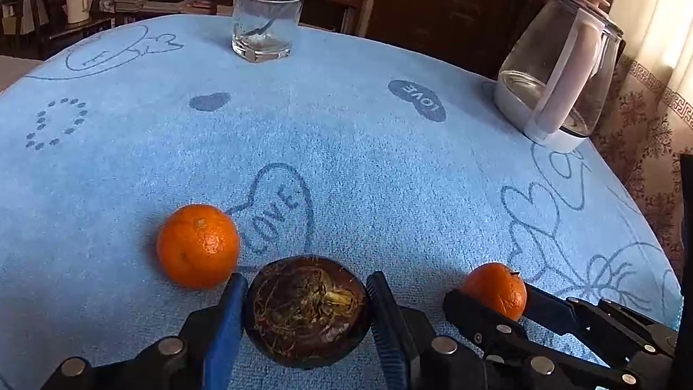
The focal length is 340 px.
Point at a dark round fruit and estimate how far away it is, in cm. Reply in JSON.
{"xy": [305, 306], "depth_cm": 10.0}
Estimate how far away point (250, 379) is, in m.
0.129
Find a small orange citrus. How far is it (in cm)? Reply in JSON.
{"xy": [198, 242], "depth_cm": 13.8}
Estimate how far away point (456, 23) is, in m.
1.612
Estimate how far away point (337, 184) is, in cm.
22.2
